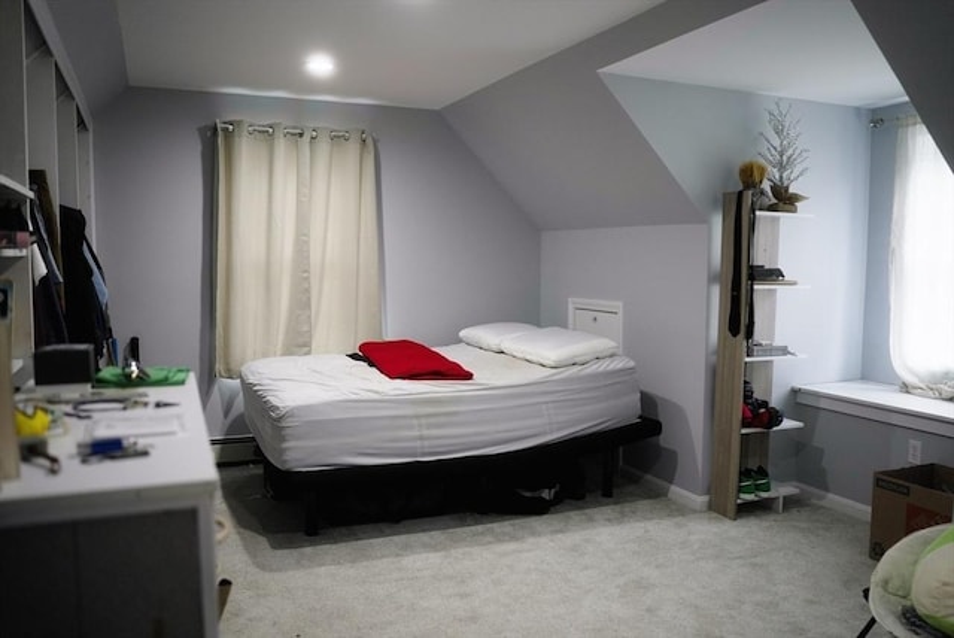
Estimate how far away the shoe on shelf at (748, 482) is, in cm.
372.5
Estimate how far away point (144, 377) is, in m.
2.090
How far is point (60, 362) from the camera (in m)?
1.752
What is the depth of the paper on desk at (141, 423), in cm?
161.4
